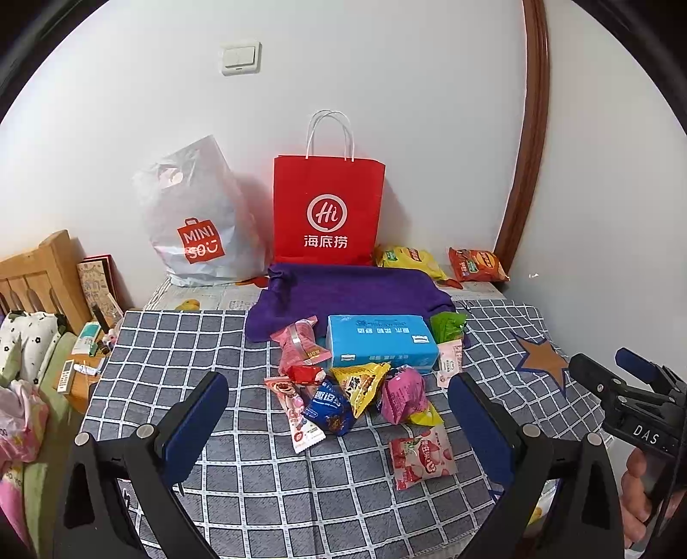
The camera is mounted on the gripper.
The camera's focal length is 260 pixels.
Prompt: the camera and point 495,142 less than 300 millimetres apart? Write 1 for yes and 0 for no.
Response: 0

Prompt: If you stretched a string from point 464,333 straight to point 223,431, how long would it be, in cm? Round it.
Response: 44 centimetres

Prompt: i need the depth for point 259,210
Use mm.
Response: 609 millimetres

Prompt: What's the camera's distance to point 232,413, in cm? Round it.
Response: 29 centimetres

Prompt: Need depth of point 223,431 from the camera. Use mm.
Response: 268 millimetres

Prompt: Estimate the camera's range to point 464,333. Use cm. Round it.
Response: 46 centimetres

